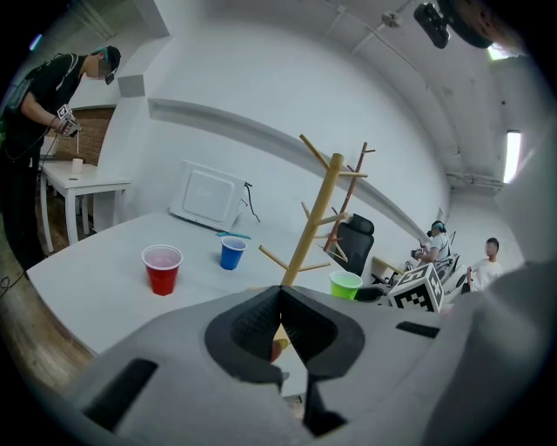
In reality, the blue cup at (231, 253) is 59 mm wide.
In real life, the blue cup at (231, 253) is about 95 mm long.
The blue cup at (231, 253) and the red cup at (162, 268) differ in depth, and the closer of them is the red cup.
